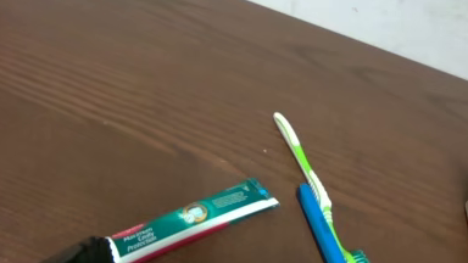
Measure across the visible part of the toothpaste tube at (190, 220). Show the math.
Actual size ≈ 2.2 cm
Edge pixels: (185, 206), (198, 238)
Size in the image = √((198 − 185)² + (238 − 206)²) = 35 px
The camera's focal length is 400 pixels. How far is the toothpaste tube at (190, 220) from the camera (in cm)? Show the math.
Distance from the camera = focal length × actual size / size in the image = 400 × 2.2 / 35 = 25.1 cm
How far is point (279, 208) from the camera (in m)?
0.309
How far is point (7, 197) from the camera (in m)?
0.249
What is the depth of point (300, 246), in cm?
28.8
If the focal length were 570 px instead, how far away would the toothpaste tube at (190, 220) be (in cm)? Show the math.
Distance from the camera = focal length × actual size / size in the image = 570 × 2.2 / 35 = 35.8 cm
